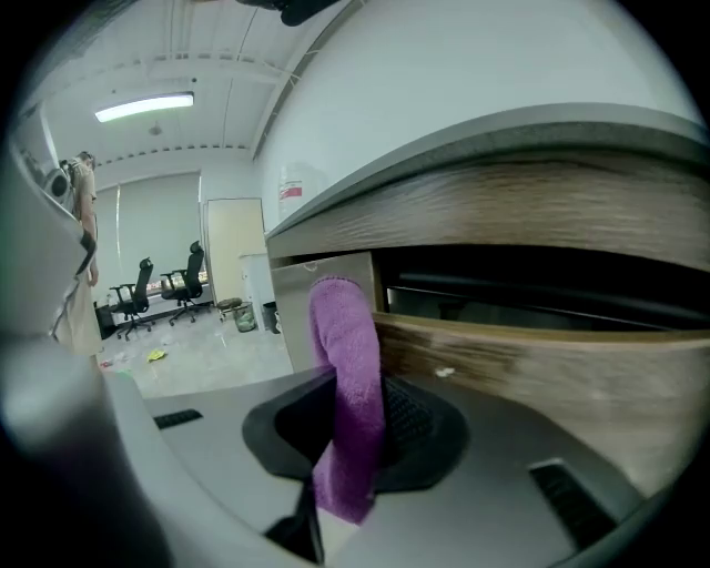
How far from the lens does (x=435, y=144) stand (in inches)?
3.04

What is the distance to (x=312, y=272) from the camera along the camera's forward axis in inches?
10.16

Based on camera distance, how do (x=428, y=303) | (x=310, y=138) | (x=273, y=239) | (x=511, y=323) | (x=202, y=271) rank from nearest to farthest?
(x=511, y=323), (x=428, y=303), (x=273, y=239), (x=310, y=138), (x=202, y=271)

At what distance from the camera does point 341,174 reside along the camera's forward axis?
883 millimetres

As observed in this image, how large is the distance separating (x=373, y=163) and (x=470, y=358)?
147 millimetres

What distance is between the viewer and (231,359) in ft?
3.529

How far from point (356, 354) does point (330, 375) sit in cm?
2.0

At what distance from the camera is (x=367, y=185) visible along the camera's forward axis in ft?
0.438

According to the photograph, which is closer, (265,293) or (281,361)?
(281,361)

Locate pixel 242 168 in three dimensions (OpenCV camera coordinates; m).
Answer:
(-2.116, -2.150, 2.375)

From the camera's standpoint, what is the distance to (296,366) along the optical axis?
44.2 centimetres

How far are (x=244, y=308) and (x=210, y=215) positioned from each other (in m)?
1.901

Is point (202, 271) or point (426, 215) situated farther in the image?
point (202, 271)

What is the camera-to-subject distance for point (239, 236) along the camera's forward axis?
7.992 feet

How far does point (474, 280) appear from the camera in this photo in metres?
0.105

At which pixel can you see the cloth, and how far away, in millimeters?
(348, 377), 87 millimeters

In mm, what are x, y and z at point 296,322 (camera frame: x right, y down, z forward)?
(-134, 84, 357)

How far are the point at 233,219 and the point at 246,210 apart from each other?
274 millimetres
